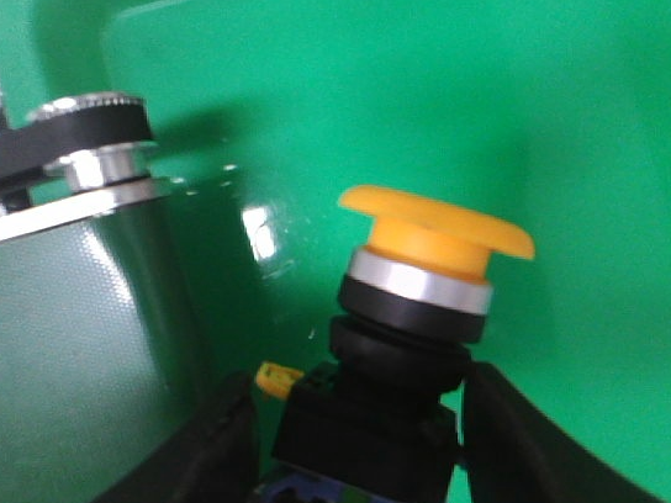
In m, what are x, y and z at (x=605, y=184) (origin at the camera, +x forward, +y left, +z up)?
(0.218, -0.097, 0.024)

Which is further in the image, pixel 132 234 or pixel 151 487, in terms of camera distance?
pixel 132 234

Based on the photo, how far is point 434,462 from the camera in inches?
3.53

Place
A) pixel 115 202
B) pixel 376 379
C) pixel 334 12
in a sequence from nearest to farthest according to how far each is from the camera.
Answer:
pixel 376 379, pixel 115 202, pixel 334 12

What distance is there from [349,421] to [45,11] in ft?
0.52

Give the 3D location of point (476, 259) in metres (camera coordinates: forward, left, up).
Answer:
(0.115, -0.027, -0.002)

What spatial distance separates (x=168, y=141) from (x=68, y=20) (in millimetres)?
46

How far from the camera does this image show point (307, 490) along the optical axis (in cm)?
10.7

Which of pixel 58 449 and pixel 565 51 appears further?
pixel 565 51

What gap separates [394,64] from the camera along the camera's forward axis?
213 mm

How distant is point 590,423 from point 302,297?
0.12 m

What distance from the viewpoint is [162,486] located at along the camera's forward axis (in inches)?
3.06

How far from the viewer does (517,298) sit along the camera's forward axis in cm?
22.1

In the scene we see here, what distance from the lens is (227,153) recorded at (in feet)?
0.70

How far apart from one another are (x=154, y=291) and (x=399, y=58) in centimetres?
11.9

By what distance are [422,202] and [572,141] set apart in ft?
0.41

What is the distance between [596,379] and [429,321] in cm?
14.4

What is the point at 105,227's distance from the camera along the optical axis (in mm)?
151

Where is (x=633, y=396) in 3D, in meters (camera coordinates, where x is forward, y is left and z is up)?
(0.225, -0.111, -0.054)

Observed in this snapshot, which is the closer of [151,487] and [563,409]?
[151,487]

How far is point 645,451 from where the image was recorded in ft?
0.74

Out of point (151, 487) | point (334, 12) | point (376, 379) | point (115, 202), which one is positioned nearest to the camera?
point (151, 487)

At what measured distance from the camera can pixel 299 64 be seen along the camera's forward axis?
8.37 inches
